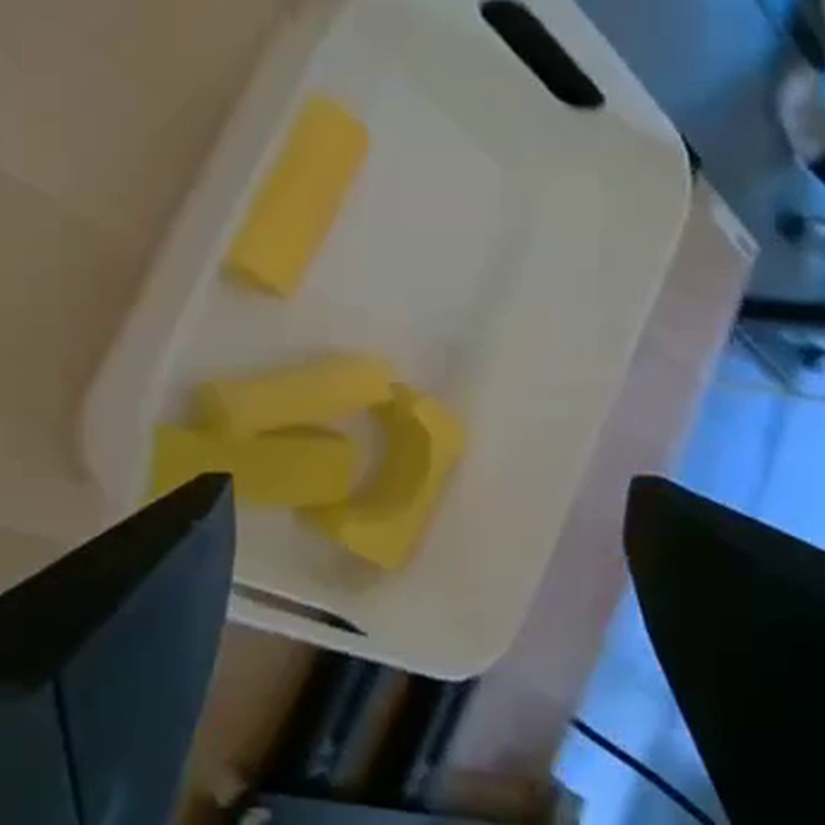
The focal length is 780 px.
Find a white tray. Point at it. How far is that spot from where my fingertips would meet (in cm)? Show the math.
Where the fingertips would meet: at (440, 524), depth ≈ 10.9 cm
White tray: at (489, 270), depth ≈ 32.4 cm
Forward = object depth − fingertip depth = 32.4 − 10.9 = 21.5 cm
Right of the fingertips ≈ 4.1 cm
Down from the fingertips ≈ -6.9 cm
Distance = √(forward² + right² + down²) = √(21.5² + 4.1² + (-6.9)²) = 22.9 cm
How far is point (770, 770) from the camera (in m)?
0.076
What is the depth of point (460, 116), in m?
0.307
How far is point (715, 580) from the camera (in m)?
0.085
